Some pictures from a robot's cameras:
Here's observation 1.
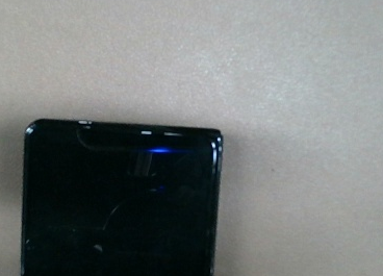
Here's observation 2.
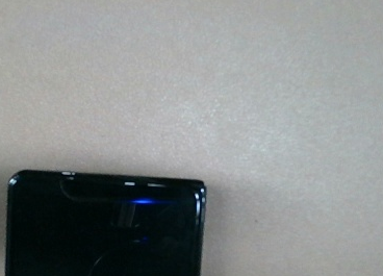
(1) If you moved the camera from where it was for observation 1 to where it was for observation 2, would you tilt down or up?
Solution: up
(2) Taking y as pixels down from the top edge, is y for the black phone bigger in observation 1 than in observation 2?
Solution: no
